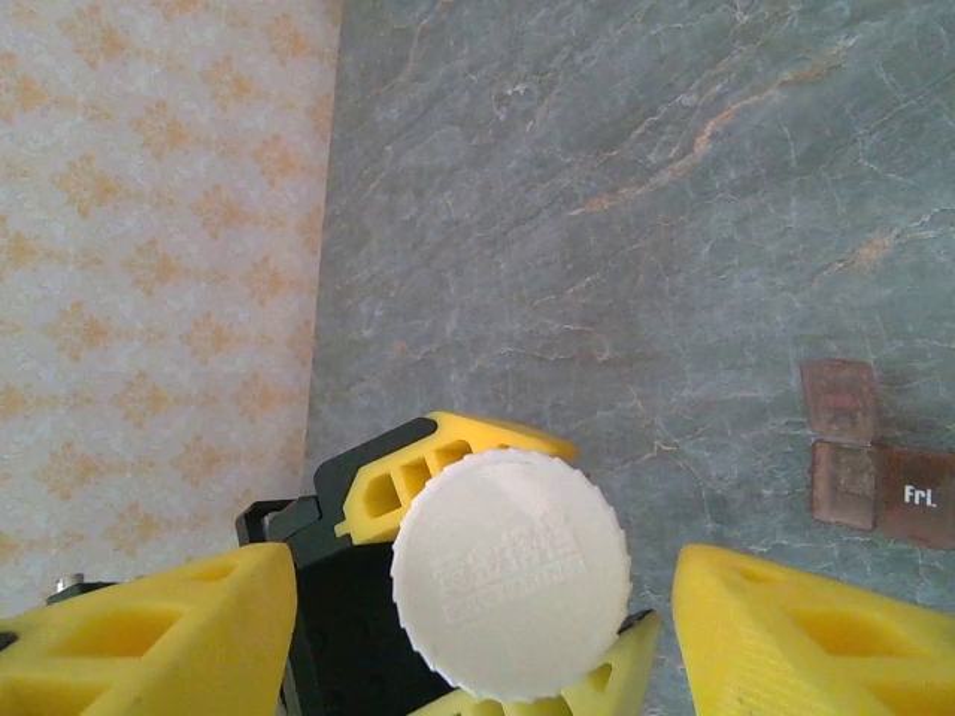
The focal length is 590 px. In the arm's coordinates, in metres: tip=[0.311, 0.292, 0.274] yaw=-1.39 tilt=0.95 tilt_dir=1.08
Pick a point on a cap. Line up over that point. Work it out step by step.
Cap: at (512, 563)
Spot straight below the gripper: (542, 557)
Gap right in the image ≈ -0.004 m
Gap up in the image ≈ -0.002 m
Image right, in the arm's axes = (cos(yaw), sin(yaw)) = (cos(-1.39), sin(-1.39)) = (0.180, -0.984)
Image up, in the arm's axes = (-sin(yaw), cos(yaw)) = (0.984, 0.180)
Move = gap right × image right + gap up × image up = -0.004 × (0.180, -0.984) + (-0.002) × (0.984, 0.180) = (-0.003, 0.004) m
New position = tip + move = (0.311, 0.292) + (-0.003, 0.004) = (0.308, 0.296) m
Distance to move = √((-0.003)² + 0.004²) = 0.005 m
Already lined up (within 0.02 m)? 0.005 < 0.02, so yes
